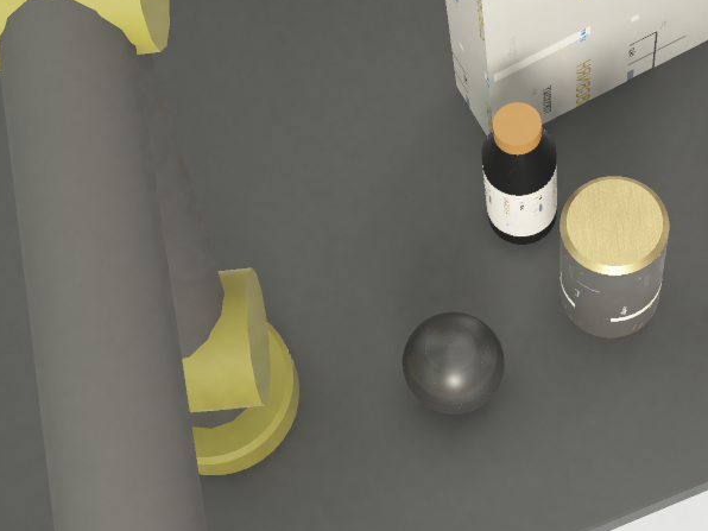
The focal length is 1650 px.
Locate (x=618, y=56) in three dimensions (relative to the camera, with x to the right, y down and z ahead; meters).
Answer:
(0.182, -0.144, 1.137)

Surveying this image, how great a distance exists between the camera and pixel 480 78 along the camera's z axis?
1.100 m

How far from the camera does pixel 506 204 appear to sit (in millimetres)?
1084

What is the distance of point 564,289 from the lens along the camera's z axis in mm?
1078

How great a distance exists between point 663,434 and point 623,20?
273 millimetres

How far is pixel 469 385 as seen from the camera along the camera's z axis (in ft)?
3.447

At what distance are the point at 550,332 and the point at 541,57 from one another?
0.184 m

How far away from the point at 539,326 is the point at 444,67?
0.695 ft

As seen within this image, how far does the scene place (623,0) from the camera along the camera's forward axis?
107.0 centimetres

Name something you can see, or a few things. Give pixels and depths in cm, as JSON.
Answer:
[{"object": "can", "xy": [612, 255], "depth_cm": 100.1}, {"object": "bottle", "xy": [519, 175], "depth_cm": 104.6}, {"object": "ball", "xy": [453, 362], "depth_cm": 104.7}]

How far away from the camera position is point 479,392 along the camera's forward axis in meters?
1.056

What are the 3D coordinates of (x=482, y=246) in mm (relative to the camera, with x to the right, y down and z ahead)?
(89, -13, 1145)

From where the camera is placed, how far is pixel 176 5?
1248 millimetres

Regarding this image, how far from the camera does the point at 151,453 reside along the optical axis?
69.7 centimetres
